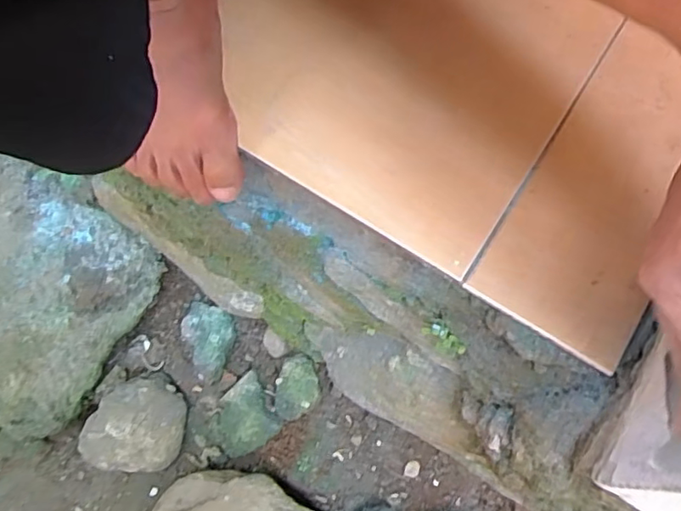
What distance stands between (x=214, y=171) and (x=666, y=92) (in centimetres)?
34.8

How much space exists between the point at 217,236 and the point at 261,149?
0.179m

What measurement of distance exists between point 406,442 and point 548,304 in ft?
1.377

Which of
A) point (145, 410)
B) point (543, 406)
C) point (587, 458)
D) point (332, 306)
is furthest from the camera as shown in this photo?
point (145, 410)

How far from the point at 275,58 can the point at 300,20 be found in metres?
0.041

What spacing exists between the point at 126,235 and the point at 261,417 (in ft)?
1.004

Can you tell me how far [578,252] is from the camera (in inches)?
15.57

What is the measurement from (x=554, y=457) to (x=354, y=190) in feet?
0.794

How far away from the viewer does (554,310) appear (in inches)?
15.13

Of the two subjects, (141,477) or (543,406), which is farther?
(141,477)

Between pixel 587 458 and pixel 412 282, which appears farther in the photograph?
pixel 412 282

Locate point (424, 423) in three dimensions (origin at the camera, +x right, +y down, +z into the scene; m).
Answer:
(0.090, 0.180, 0.613)

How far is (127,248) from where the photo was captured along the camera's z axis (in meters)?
0.779

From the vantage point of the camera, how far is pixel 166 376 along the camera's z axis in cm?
79.5

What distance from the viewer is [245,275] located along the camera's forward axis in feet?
2.131

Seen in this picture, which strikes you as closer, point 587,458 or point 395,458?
point 587,458

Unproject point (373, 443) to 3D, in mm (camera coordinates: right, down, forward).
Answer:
(43, 246, 751)

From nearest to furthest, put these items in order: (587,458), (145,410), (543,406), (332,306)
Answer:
(587,458) < (543,406) < (332,306) < (145,410)

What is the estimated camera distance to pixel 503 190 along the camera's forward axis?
411 mm

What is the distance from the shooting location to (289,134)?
1.415 feet

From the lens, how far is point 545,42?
1.495 ft

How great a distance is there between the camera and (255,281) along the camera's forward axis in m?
0.649

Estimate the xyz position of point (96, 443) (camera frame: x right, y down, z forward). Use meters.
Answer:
(-0.310, 0.239, 0.730)
